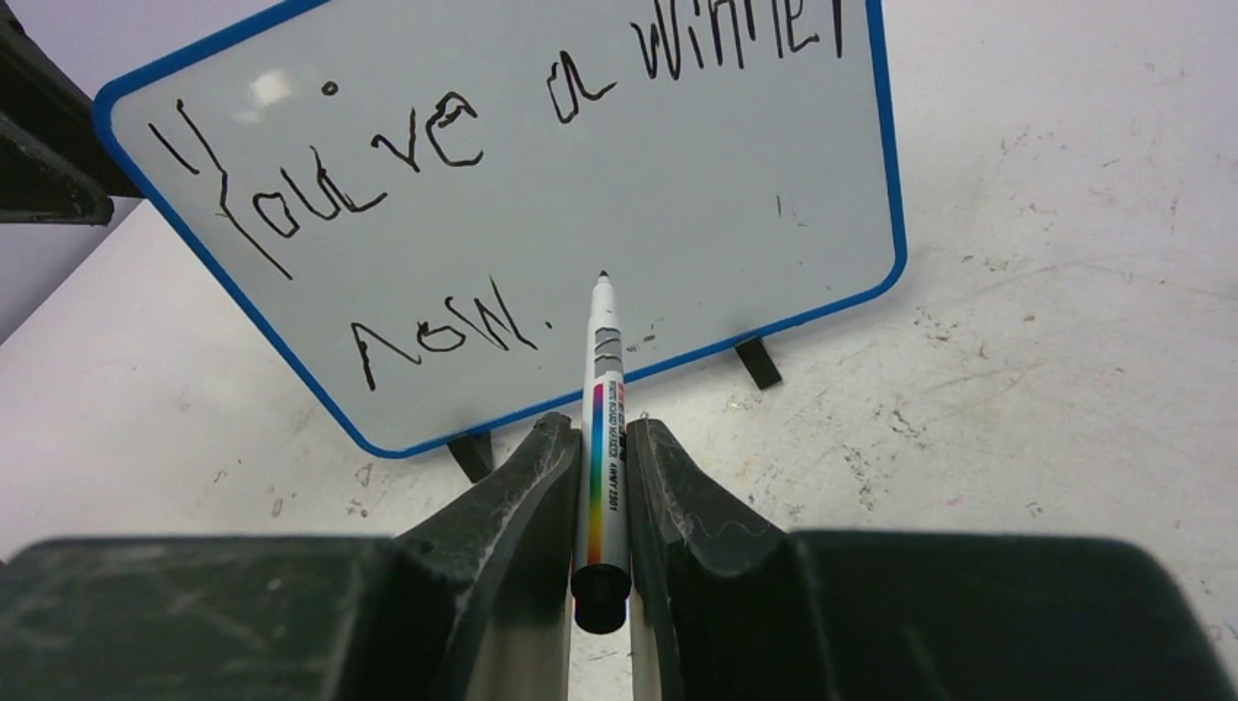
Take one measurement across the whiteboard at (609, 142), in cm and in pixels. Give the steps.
Real size ~ 29.6 cm
Opposite edges: (213, 273), (884, 52)
Size in pixels = sqrt((884 - 213)**2 + (273 - 52)**2) = 706 px
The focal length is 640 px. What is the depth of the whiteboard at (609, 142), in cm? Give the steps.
Depth = focal length * real size / size in pixels = 640 * 29.6 / 706 = 26.8 cm
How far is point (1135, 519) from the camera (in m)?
0.247
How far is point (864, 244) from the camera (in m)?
0.293
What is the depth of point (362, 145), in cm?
25.0
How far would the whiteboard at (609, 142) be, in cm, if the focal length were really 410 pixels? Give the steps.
Depth = focal length * real size / size in pixels = 410 * 29.6 / 706 = 17.2 cm
